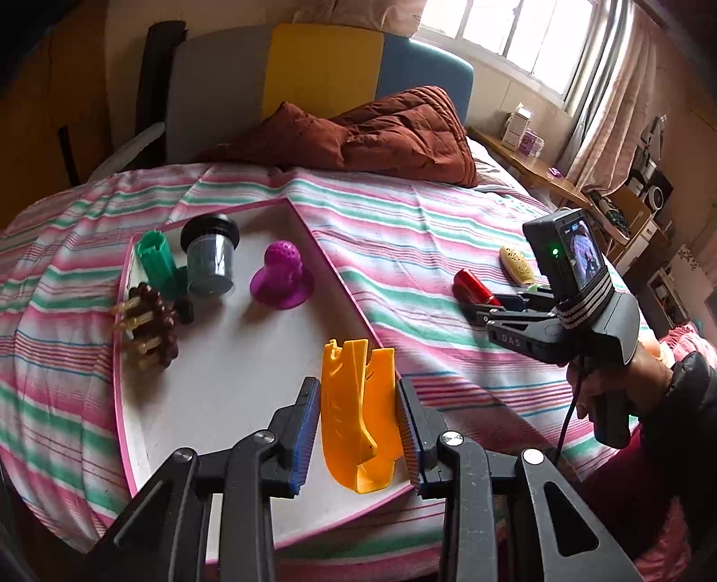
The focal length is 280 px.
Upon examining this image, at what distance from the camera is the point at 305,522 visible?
135 millimetres

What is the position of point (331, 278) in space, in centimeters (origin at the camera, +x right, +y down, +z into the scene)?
(-2.1, -3.0, 23.3)

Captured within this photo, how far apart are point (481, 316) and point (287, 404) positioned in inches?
8.04

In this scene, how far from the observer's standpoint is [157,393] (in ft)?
0.53

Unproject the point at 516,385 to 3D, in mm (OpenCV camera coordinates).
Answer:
(159, 71, 233)

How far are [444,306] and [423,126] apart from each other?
1.479ft

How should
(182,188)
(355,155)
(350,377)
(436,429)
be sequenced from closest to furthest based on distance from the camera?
(436,429) < (350,377) < (182,188) < (355,155)

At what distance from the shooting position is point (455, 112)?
534mm

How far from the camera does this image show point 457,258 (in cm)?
34.1

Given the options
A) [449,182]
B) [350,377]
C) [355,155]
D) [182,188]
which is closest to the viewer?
[350,377]

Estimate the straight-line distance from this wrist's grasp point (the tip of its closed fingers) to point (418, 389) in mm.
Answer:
91

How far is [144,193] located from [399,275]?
1.361 feet

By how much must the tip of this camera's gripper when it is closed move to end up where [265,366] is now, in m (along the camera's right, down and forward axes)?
(-0.068, 0.005, 0.066)

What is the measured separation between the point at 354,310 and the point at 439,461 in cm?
14.8

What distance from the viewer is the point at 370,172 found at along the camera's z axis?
0.43m

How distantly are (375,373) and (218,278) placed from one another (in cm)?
15.1

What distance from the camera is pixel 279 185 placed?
14.44 inches

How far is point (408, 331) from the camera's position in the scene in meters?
0.24

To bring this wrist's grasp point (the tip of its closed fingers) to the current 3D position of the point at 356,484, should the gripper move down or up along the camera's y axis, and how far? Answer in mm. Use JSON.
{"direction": "down", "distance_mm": 33}

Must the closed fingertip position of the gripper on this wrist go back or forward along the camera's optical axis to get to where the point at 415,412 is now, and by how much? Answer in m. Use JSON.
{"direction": "back", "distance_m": 0.041}

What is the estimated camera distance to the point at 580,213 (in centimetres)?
15.0

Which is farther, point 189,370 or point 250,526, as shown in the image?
point 189,370

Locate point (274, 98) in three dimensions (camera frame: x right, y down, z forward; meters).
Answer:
(-0.271, -0.719, 0.681)

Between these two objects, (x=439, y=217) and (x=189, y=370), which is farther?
(x=439, y=217)

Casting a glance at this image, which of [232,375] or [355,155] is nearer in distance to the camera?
[232,375]

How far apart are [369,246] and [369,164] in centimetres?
20.1

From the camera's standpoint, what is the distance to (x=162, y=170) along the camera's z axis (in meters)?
0.36
